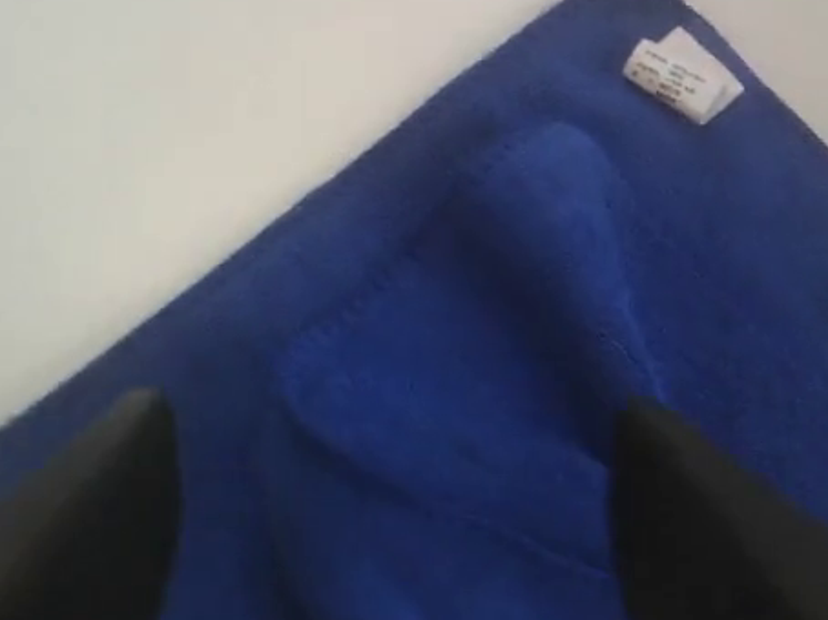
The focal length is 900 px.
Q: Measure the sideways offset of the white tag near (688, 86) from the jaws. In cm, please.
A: 8.4 to the right
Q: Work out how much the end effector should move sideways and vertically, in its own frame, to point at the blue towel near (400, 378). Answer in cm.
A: 0.4 to the right / 4.6 down
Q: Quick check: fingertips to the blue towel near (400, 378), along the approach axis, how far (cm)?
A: 10.1
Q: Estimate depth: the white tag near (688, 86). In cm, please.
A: 24.8
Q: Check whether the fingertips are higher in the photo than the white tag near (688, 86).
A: no
